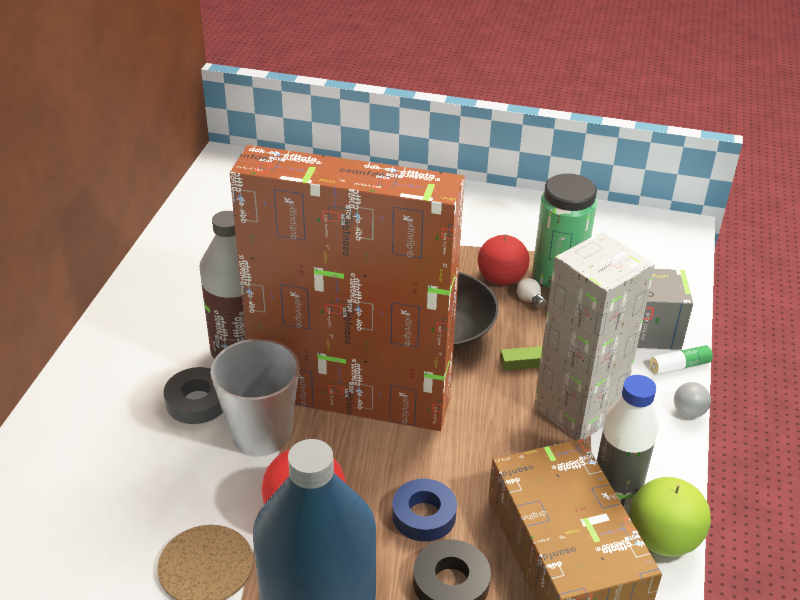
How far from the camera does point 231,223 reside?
1.11 metres

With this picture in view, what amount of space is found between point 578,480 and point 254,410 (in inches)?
12.79

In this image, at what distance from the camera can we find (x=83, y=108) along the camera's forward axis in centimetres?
120.8

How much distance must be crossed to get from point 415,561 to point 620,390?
0.30m

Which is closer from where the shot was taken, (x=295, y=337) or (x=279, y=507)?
(x=279, y=507)

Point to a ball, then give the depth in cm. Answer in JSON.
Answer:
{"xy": [692, 400], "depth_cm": 115.1}

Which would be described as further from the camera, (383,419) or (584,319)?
(383,419)

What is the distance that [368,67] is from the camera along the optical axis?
143.25 inches

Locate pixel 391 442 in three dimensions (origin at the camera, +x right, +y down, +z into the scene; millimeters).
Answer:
(-9, 152, 1139)

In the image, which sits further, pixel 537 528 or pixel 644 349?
pixel 644 349

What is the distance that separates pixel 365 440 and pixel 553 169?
0.54 meters

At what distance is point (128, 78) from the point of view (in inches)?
51.39

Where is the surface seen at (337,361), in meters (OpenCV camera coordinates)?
(-0.066, 0.065, 1.120)

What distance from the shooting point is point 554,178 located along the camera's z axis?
1287 mm

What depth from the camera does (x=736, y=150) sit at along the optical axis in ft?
4.60

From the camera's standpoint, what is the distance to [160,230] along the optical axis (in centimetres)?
142.5

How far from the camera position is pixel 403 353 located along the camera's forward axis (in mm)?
1091

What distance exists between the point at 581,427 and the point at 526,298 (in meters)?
0.23
